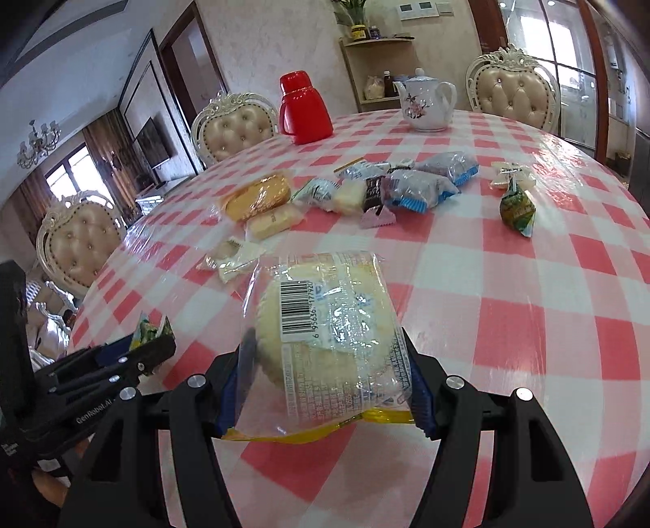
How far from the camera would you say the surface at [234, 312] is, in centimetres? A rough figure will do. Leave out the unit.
22
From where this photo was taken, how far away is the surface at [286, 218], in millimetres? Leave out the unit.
304
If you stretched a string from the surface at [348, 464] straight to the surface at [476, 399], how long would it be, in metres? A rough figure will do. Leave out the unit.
0.09
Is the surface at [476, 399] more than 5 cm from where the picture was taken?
Yes
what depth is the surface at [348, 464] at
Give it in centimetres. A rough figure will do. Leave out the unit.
11
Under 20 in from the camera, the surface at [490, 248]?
Yes
